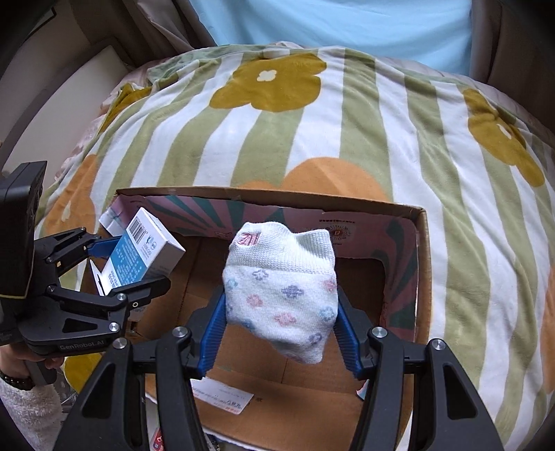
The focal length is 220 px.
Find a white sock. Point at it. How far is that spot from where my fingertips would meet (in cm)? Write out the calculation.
Where the fingertips would meet: pixel (277, 295), depth ≈ 12.9 cm
White sock: pixel (280, 284), depth ≈ 9.8 cm
Forward = object depth − fingertip depth = 9.8 − 12.9 = -3.1 cm
Right of the fingertips ≈ 0.1 cm
Down from the fingertips ≈ -1.4 cm
Straight-line distance = √(forward² + right² + down²) = √((-3.1)² + 0.1² + (-1.4)²) = 3.4 cm
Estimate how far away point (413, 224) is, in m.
0.124
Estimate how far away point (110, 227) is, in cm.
20.3
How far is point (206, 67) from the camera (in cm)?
45.0
